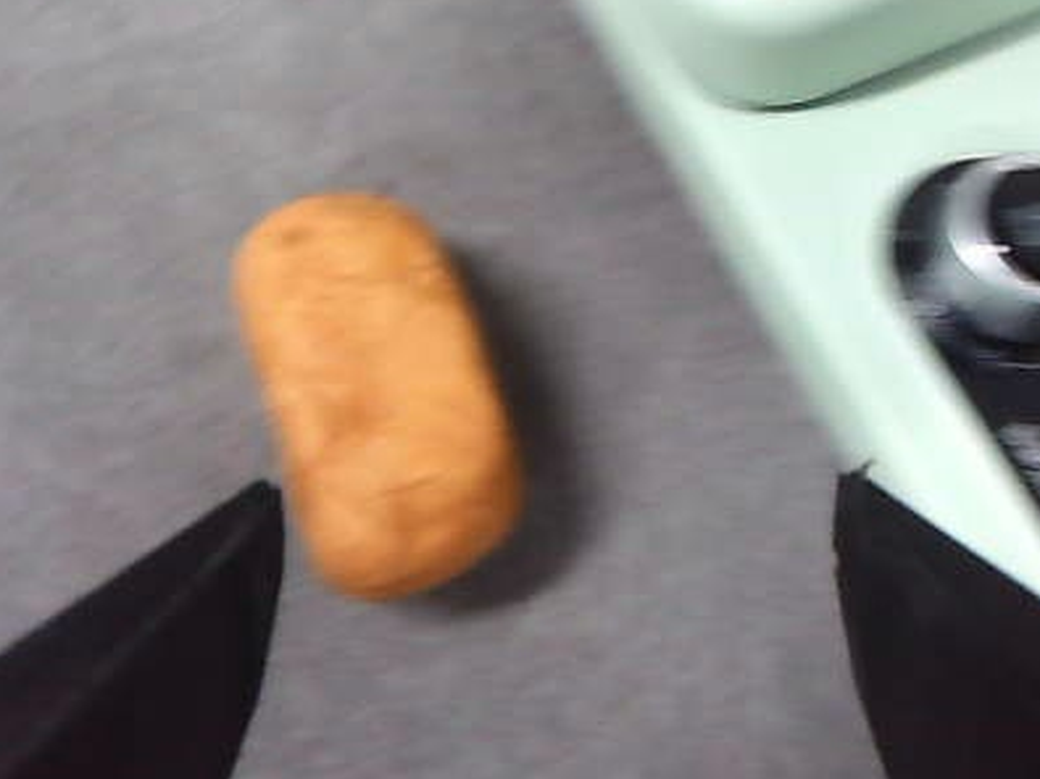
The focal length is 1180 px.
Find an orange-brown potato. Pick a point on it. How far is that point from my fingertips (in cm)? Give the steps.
Where the fingertips would meet: pixel (564, 517), depth: about 12.3 cm
Orange-brown potato: pixel (372, 388), depth: about 24.0 cm
Ahead = object depth - fingertip depth = 24.0 - 12.3 = 11.7 cm
Right of the fingertips: about -3.8 cm
Down from the fingertips: about 0.2 cm
Total distance = sqrt(ahead^2 + right^2 + down^2) = sqrt(11.7^2 + (-3.8)^2 + 0.2^2) = 12.3 cm
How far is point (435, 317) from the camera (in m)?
0.247
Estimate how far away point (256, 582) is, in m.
0.112
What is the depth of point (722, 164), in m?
0.256
